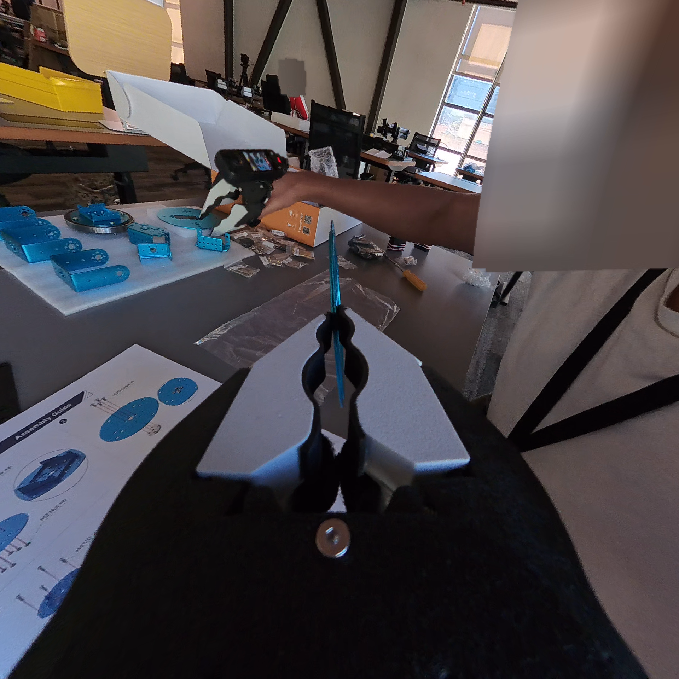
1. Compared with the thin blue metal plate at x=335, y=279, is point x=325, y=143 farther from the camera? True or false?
true
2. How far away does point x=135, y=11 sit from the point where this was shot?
Somewhere near 3 feet.
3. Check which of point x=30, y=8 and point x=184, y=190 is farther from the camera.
It's point x=30, y=8.
